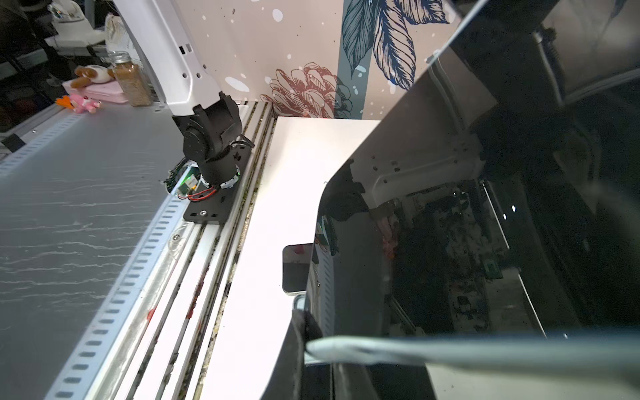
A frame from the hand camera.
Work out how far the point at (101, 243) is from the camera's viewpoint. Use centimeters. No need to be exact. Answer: 35 centimeters
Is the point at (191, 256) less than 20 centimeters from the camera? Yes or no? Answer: No
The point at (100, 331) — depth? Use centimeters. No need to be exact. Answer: 27 centimeters
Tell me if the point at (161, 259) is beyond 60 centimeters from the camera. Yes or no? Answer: No
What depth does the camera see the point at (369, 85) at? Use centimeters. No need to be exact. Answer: 62 centimeters
